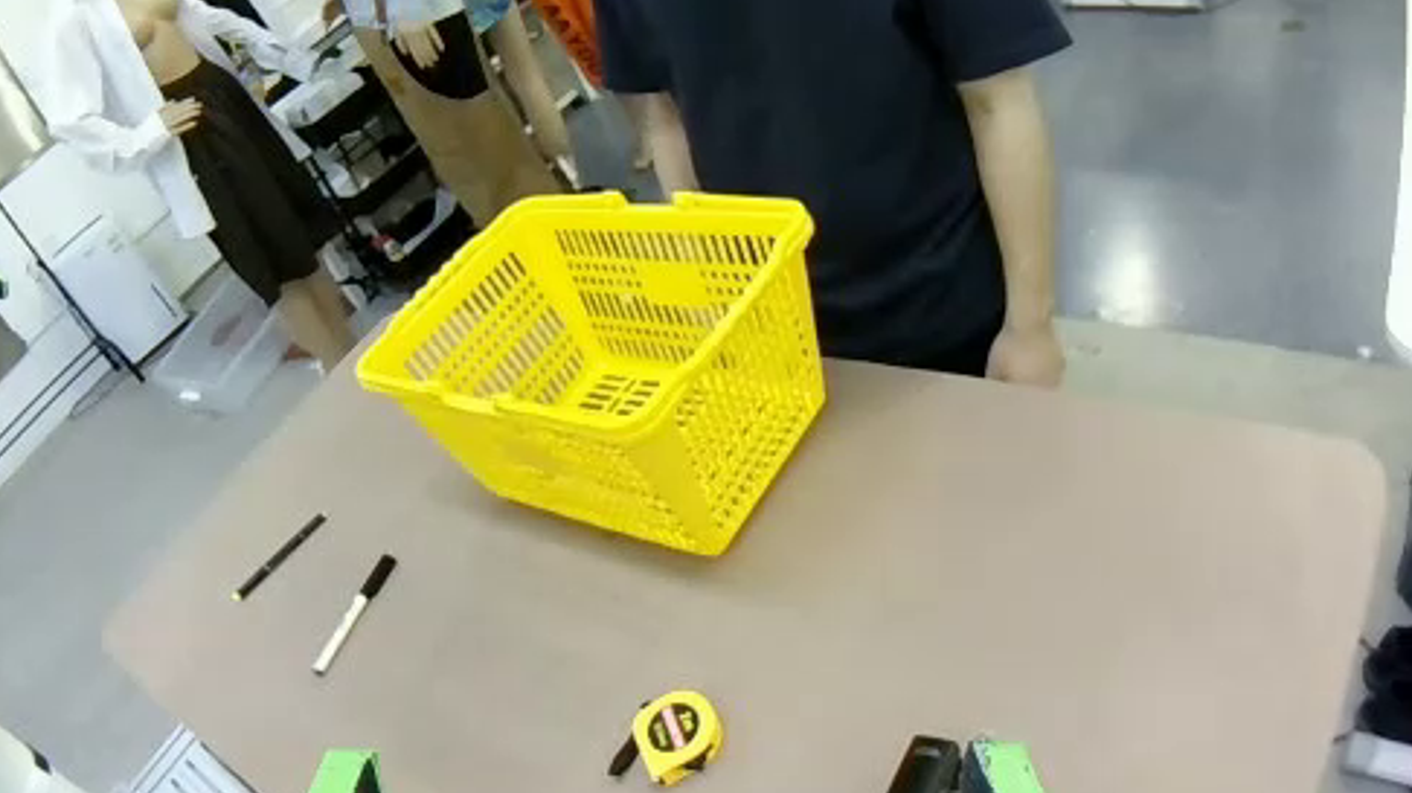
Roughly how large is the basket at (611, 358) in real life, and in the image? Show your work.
True size ≈ 39.4 cm
Edges: (358, 374), (820, 374)
Apparent size = 820 - 358 = 462 px
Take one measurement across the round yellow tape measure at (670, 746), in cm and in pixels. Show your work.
True size ≈ 6.7 cm
Edges: (654, 777), (699, 692)
Apparent size = sqrt((699 - 654)^2 + (777 - 692)^2) = 96 px
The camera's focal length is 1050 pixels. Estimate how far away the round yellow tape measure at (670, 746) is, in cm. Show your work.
Distance = focal length * true size / apparent size = 1050 * 6.7 / 96 = 73.3 cm
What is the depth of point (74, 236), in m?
3.80
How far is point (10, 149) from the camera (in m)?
3.51
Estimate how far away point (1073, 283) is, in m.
2.30
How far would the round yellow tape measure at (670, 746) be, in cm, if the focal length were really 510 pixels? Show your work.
Distance = focal length * true size / apparent size = 510 * 6.7 / 96 = 35.6 cm
